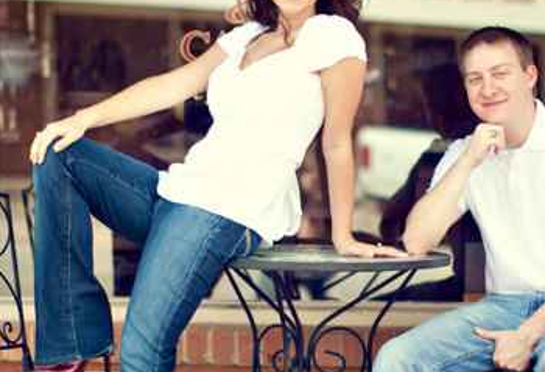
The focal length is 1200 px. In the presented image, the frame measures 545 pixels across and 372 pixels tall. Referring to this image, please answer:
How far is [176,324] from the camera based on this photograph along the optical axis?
3.04 metres

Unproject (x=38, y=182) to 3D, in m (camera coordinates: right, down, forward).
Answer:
(-0.60, -0.01, 3.09)

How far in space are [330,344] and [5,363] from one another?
1064mm

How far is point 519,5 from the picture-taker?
400cm

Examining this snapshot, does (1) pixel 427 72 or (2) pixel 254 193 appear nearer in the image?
(2) pixel 254 193

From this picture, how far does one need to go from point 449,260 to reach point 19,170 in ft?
5.28

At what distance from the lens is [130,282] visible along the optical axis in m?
4.09

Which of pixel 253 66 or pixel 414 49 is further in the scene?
pixel 414 49

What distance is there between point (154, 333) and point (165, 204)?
0.38m

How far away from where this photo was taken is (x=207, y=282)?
3107mm

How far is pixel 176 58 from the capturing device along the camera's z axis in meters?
4.06

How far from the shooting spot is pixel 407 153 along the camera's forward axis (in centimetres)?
403

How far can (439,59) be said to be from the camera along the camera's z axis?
13.2 feet

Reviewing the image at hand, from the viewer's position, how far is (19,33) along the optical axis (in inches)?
161

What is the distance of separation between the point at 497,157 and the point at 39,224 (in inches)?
50.1

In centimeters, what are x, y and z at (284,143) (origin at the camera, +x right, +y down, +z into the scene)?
(3, -11, 320)

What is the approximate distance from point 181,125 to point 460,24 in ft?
3.28

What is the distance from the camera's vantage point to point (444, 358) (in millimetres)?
3117

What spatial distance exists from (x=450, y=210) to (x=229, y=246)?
644mm

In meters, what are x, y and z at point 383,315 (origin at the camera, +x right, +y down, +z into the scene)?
(0.34, 0.39, 3.61)

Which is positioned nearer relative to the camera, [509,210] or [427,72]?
[509,210]
